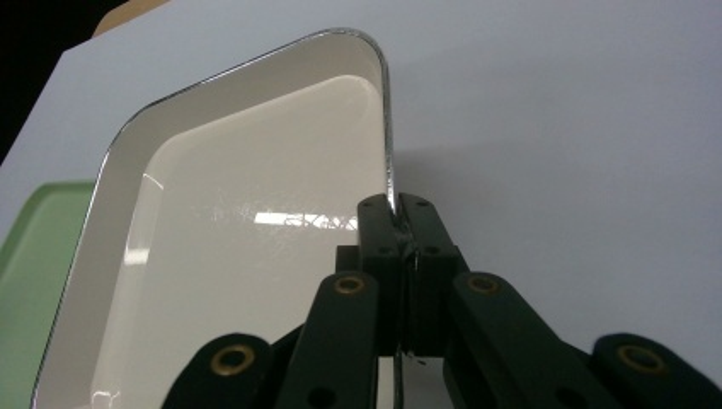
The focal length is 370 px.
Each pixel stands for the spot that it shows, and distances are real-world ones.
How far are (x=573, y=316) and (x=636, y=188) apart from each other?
0.057 metres

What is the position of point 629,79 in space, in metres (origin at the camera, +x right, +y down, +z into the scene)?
(0.118, -0.055, 0.161)

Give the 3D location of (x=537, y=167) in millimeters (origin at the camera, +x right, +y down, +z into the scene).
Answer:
(80, -17, 166)

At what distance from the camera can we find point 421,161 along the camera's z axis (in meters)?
0.194

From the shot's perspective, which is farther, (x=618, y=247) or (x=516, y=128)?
(x=516, y=128)

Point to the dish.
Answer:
(230, 247)

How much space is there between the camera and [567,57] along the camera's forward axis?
0.177m

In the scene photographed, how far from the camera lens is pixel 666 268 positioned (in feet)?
0.441

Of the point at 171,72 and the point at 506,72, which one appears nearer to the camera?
the point at 506,72

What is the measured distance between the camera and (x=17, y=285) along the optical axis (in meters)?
0.345

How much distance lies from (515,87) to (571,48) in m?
0.031

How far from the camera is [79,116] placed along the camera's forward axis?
42.7 centimetres

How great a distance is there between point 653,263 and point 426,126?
0.380 feet

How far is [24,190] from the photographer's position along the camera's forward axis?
1.415 ft

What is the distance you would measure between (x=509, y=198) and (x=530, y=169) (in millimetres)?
16

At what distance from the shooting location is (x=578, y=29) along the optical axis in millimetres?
179

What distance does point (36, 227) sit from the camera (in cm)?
37.2

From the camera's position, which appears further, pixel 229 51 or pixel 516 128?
pixel 229 51
